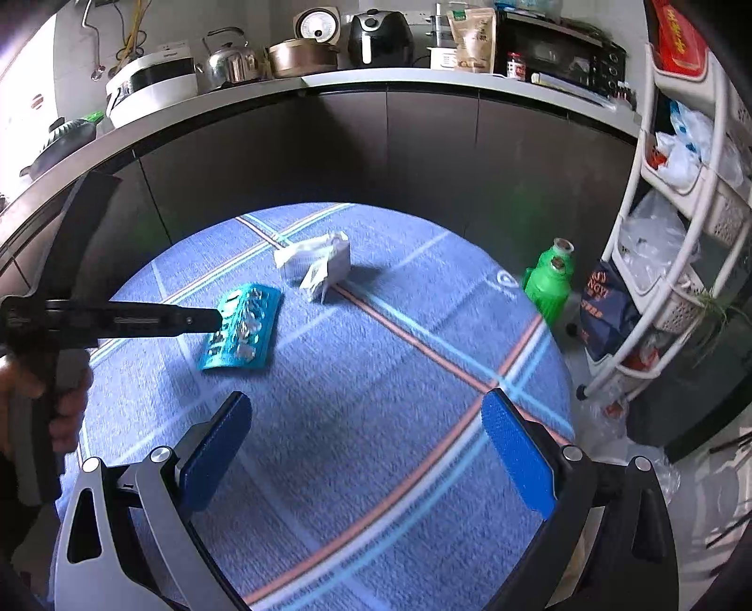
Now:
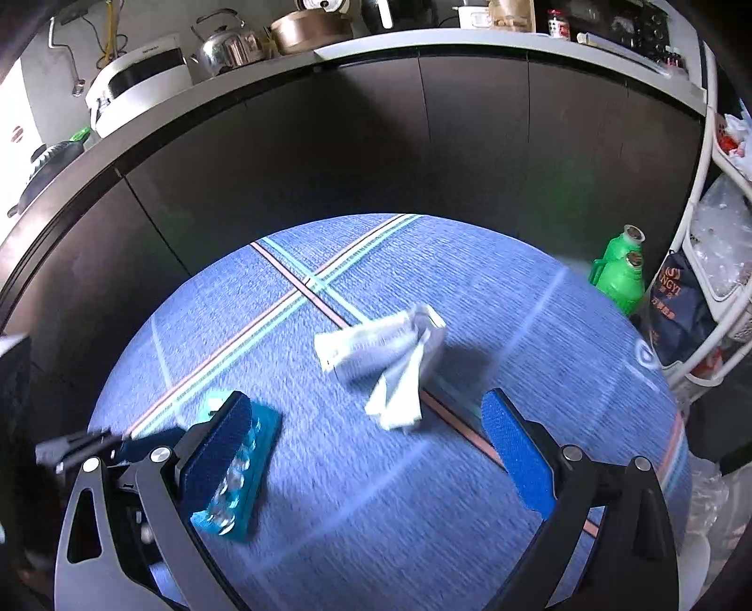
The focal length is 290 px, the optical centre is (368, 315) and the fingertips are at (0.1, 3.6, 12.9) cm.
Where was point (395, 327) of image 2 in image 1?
[321, 243]
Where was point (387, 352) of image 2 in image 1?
[315, 255]
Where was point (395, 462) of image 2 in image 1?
[314, 318]
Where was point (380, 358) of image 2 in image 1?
[311, 258]
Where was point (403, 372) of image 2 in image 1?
[322, 261]
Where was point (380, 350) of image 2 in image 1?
[311, 254]
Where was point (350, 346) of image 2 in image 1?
[294, 253]
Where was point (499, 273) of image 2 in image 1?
[399, 233]
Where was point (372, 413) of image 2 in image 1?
[302, 289]
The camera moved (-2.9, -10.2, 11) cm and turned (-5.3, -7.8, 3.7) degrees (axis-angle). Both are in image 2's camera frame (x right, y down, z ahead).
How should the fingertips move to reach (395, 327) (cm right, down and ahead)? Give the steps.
In image 1: (321, 243)
Lens distortion: small
Without the rotation = (321, 243) rotated by (5.3, 7.8, -3.7) degrees = (355, 217)
Shift in y = 217 - 327 = -110 px
Pixels from centre = 217 - 315 = -98 px
Depth = (focal length · move down - pixels from centre · move ahead) / shift = (290 · (-10.2) - (-98) · 11) / (-110) = (-2958 - (-1078)) / (-110) = -1880 / (-110) = 17.1 cm
Right of the camera = (x - centre x) · depth / focal length = (395 - 368) · 17.1 / 290 = 1.6 cm
Down from the camera = (y - centre y) · depth / focal length = (327 - 315) · 17.1 / 290 = 0.7 cm
Offset = (right, down, depth) - fingertips = (1.6, 0.7, 17.1) - (0.1, 3.6, 12.9) = (1.5, -2.9, 4.2) cm
Between the fingers? no
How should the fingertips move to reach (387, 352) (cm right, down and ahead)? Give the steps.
In image 1: (315, 255)
Lens distortion: small
Without the rotation = (315, 255) rotated by (5.3, 7.8, -3.7) degrees = (350, 230)
Shift in y = 230 - 352 = -122 px
Pixels from centre = 230 - 315 = -85 px
Depth = (focal length · move down - pixels from centre · move ahead) / shift = (290 · (-10.2) - (-85) · 11) / (-122) = (-2958 - (-935)) / (-122) = -2023 / (-122) = 16.6 cm
Right of the camera = (x - centre x) · depth / focal length = (387 - 368) · 16.6 / 290 = 1.1 cm
Down from the camera = (y - centre y) · depth / focal length = (352 - 315) · 16.6 / 290 = 2.1 cm
Offset = (right, down, depth) - fingertips = (1.1, 2.1, 16.6) - (0.1, 3.6, 12.9) = (1.0, -1.5, 3.7) cm
Between the fingers? no
